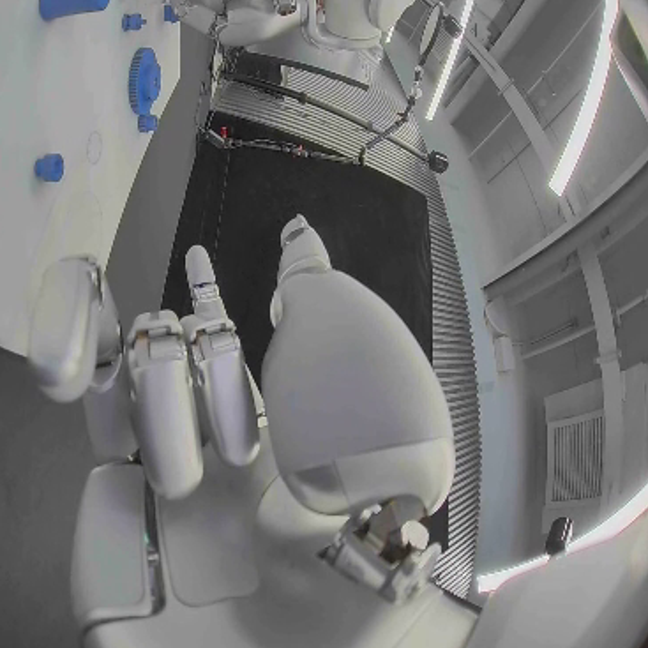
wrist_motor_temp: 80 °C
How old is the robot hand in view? Can't tell its age from a photo.
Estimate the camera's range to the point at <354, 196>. 103.5 cm
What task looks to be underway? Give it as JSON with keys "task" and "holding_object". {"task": "possibly handling or assembling blue gear parts on a white table", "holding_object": false}
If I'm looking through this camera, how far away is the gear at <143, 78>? 13.6 cm
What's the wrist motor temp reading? The wrist motor temp reads 80 °C.
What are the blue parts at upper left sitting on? They're on a white surface that looks like a tabletop.
